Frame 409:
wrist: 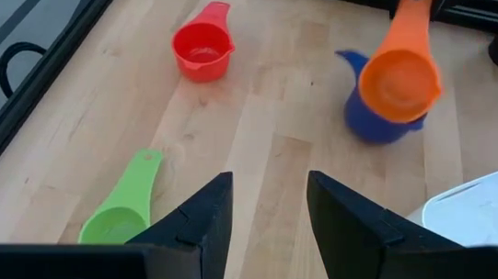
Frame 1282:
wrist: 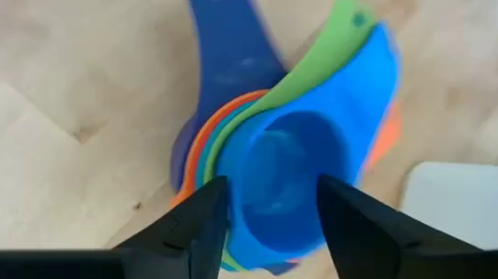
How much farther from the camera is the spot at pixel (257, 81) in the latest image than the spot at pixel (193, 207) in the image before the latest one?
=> 6.0 centimetres
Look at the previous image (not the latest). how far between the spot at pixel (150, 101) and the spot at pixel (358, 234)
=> approx. 35.5 centimetres
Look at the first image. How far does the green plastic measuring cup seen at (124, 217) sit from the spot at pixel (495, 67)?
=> approx. 55.2 centimetres
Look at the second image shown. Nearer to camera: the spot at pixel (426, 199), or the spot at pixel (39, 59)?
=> the spot at pixel (39, 59)
